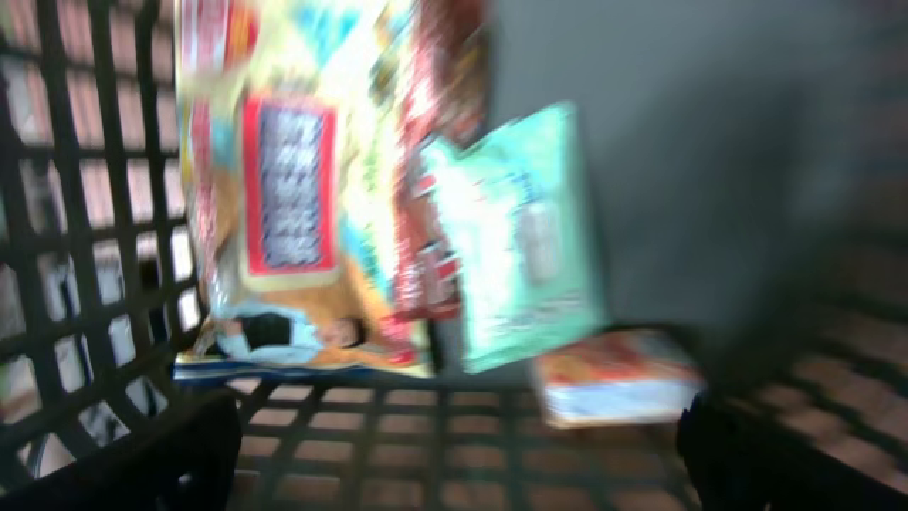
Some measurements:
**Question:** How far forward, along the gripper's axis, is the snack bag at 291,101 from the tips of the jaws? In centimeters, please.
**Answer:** The axial distance from the jaws to the snack bag at 291,101 is 16.8cm.

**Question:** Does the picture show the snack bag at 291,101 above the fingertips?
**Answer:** Yes.

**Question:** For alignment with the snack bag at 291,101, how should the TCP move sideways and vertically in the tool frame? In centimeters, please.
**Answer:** In its own frame, the gripper should go toward the snack bag at 291,101 by 8.2cm to the left and 4.1cm up.

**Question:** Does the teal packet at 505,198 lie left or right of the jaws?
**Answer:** Relative to the end effector, the teal packet falls on the right.

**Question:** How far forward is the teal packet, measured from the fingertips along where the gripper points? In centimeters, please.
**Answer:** In the pointing direction, the distance still to close between the jaws and the teal packet is 15.7cm.

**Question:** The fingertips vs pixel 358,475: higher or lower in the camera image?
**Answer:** The fingertips are higher in the camera image.

